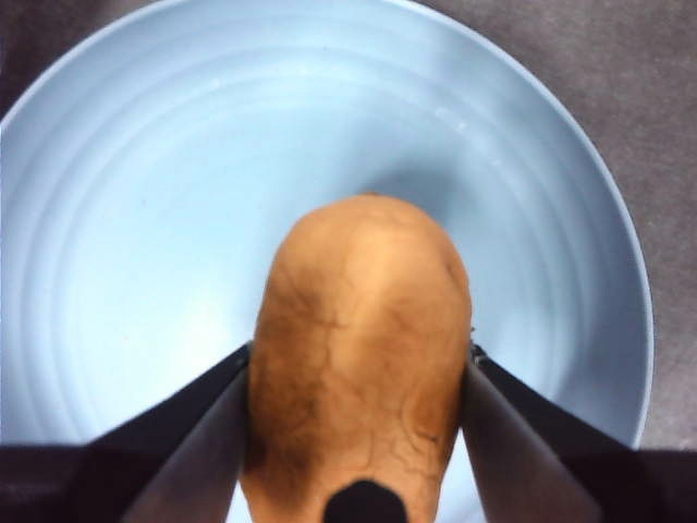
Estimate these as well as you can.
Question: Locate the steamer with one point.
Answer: Not visible.

Question: Which is farther away in this picture, the point at [375, 26] or the orange-brown potato at [359, 339]?
Answer: The point at [375, 26].

Question: Estimate the distance from the camera to the light-blue plate at [132, 218].
Answer: 15.5 cm.

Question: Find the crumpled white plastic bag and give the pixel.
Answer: Not in view.

